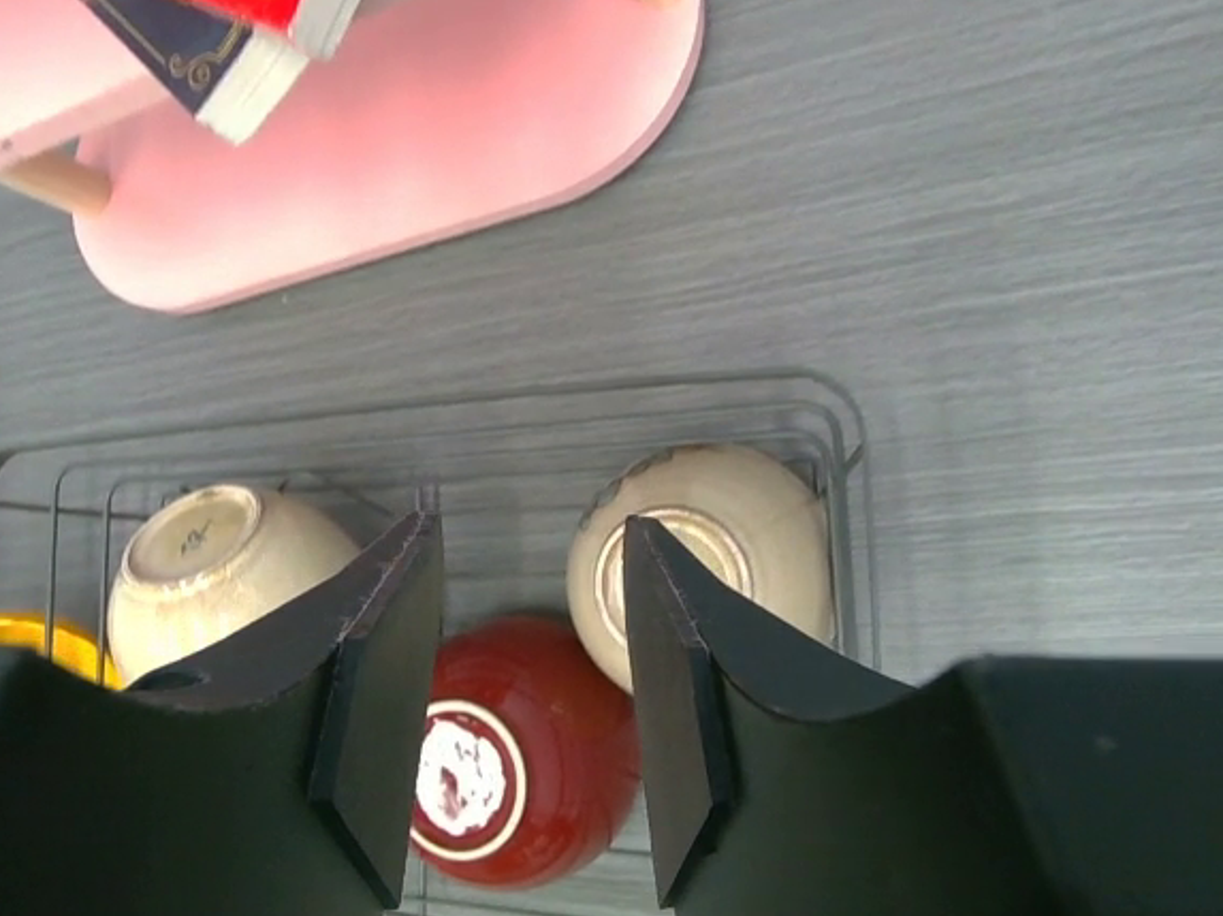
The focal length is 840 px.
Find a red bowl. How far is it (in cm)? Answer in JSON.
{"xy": [528, 776], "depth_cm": 31.2}
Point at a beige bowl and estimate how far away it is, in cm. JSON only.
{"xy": [225, 556], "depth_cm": 32.6}
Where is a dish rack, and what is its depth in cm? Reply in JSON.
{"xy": [513, 464], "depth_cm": 42.1}
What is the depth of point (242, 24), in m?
0.23
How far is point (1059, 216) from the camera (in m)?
0.35
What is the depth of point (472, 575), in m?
0.42
